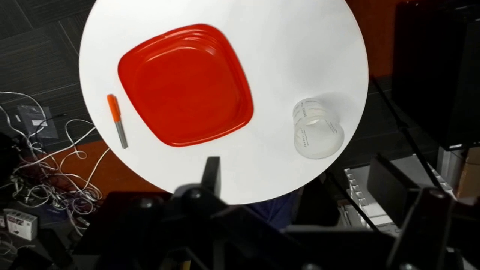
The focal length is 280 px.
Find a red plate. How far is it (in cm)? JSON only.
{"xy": [187, 86], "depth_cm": 57.5}
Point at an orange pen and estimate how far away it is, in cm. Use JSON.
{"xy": [117, 121], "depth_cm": 63.5}
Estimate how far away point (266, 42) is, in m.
0.539
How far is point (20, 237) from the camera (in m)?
1.938
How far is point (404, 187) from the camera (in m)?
0.126
